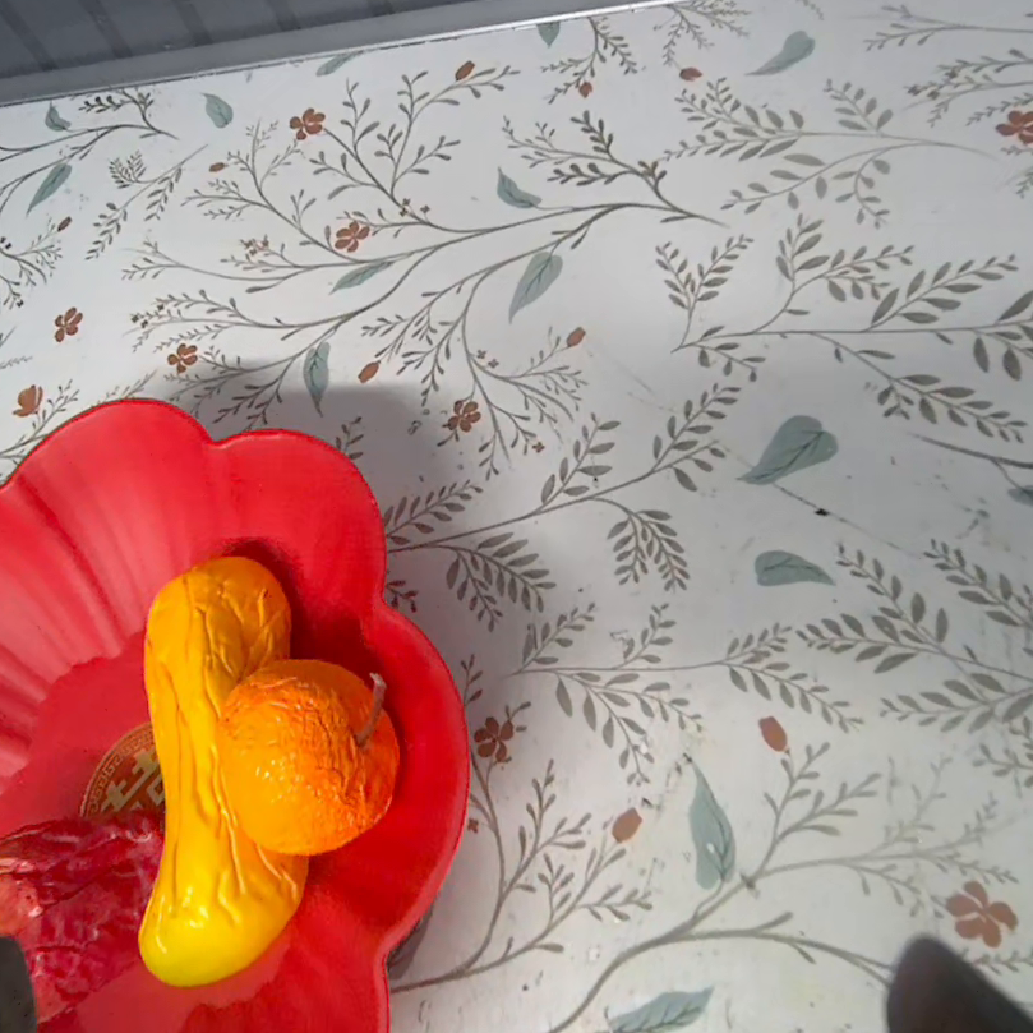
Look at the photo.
If you stood in front of the camera looking at it, would the round orange at (x=307, y=732) be on your right? -> yes
Which way should the round orange at (x=307, y=732) slide to get closer to the centre of the photo, right or left? -> right
